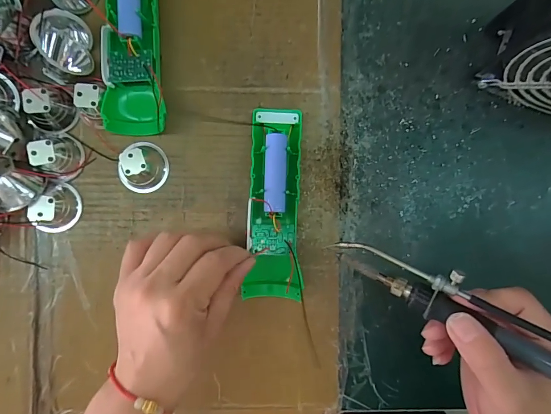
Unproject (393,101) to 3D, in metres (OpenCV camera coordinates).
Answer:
(0.106, -0.094, 0.312)

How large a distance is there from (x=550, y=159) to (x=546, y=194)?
3.1cm

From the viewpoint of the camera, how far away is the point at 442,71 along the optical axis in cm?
30.8

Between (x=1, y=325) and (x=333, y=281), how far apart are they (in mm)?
287

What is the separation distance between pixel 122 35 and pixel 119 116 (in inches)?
2.40

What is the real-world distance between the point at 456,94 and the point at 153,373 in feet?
1.058

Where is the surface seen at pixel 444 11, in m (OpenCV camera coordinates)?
(0.146, -0.169, 0.303)

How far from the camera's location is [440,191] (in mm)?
319

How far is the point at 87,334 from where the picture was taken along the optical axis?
1.022ft

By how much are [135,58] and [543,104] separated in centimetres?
33.6

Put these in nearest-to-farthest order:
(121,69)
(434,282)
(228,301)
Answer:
(434,282)
(228,301)
(121,69)

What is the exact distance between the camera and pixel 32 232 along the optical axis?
0.302 metres

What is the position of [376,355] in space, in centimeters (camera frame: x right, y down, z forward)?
(9.5, 13.8, 32.6)

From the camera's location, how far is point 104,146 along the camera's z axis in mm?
304

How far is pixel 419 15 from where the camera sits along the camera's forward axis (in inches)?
12.00

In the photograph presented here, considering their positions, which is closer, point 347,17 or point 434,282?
point 434,282

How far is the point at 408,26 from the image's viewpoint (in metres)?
0.306

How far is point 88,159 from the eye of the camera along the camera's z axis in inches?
12.05

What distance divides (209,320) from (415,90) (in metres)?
0.259

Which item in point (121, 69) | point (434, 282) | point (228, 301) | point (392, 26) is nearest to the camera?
point (434, 282)

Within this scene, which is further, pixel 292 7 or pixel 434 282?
pixel 292 7

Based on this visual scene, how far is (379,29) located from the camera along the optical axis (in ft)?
1.007
